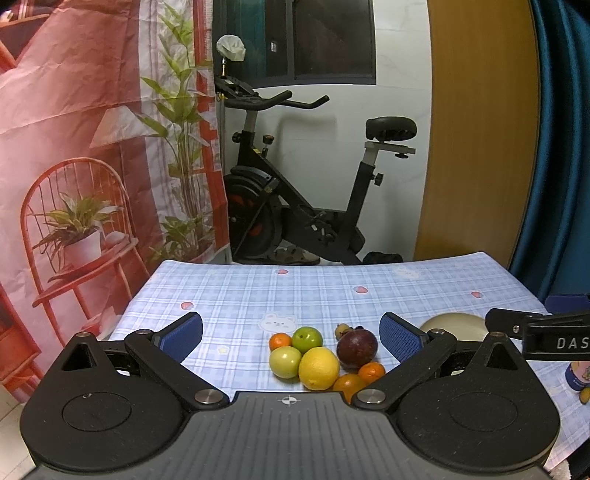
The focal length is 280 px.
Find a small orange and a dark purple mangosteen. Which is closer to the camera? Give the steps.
Small orange: at (280, 342), depth ≈ 39.0 cm
Dark purple mangosteen: at (357, 349), depth ≈ 35.4 cm
Depths: 35.4 < 39.0
Answer: dark purple mangosteen
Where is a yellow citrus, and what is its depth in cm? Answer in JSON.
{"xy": [318, 368], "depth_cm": 32.7}
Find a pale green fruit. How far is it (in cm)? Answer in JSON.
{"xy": [285, 362], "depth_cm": 34.9}
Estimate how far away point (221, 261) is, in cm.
133.9
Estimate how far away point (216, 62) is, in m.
1.43
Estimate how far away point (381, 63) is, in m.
1.05
